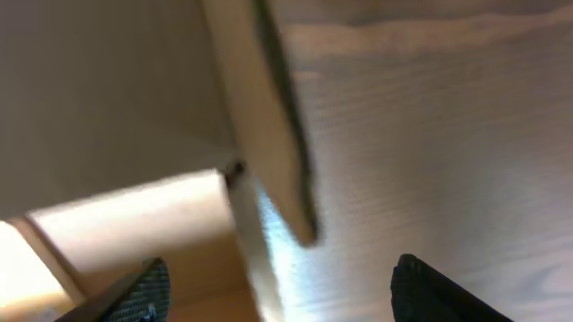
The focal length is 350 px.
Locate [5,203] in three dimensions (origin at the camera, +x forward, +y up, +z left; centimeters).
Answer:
(5.6, -0.7, 4.6)

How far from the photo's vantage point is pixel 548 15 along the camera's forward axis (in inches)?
6.98

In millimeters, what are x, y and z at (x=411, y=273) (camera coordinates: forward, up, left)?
(84, -27, -30)

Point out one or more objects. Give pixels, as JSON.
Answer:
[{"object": "wall", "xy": [257, 125]}]

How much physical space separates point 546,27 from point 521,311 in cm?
23.8

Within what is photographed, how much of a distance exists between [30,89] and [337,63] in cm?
13.2

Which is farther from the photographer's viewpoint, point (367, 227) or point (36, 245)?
point (367, 227)

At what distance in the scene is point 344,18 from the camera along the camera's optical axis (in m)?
0.153

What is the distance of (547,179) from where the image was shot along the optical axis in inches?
9.15

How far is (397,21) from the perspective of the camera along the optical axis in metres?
0.160

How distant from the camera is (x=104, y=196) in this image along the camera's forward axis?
59 mm

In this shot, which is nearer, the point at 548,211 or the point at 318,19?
the point at 318,19

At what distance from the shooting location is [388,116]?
181mm

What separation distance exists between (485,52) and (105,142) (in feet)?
0.613

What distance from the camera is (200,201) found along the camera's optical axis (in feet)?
0.580

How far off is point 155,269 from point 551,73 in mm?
222

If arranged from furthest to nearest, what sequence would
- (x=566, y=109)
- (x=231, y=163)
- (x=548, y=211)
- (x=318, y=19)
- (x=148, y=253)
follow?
1. (x=548, y=211)
2. (x=566, y=109)
3. (x=148, y=253)
4. (x=318, y=19)
5. (x=231, y=163)

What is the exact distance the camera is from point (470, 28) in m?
0.170
